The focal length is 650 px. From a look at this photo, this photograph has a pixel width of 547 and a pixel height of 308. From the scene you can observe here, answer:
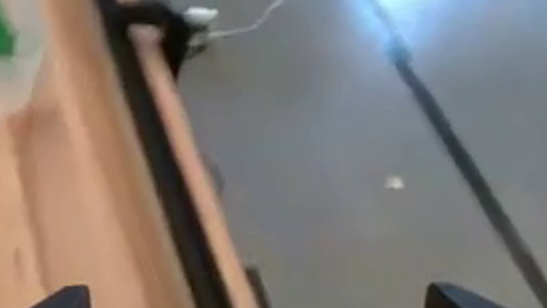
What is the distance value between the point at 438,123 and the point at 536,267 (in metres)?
0.54

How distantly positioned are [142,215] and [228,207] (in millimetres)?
1201

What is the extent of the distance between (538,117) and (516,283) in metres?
0.77

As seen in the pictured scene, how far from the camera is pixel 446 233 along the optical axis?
1.91 m

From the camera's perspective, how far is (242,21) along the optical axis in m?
2.15

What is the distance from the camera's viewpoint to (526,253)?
197.7 cm

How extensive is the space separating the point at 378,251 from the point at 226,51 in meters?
0.76

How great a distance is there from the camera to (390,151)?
203.2 cm

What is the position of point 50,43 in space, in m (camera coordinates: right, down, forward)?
(-0.190, -0.094, 0.541)

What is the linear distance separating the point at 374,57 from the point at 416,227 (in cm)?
68.4

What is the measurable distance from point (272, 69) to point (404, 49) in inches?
22.65

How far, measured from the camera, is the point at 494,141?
2250 mm

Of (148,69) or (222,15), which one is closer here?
(148,69)

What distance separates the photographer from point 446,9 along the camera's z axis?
265.5cm

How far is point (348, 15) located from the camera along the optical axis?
2.39m

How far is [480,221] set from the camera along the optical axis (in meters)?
1.99

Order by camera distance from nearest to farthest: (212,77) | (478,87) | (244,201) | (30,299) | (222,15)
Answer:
(30,299), (244,201), (212,77), (222,15), (478,87)

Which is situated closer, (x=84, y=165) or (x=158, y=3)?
(x=84, y=165)

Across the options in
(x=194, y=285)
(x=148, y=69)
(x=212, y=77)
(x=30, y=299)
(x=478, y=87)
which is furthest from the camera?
(x=478, y=87)

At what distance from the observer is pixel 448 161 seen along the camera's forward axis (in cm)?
210.7

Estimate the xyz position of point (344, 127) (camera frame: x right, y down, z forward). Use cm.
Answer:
(20.9, -7.9, 201.8)

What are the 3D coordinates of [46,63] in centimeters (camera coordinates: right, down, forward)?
(-18.8, -7.5, 52.6)

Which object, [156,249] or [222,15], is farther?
[222,15]
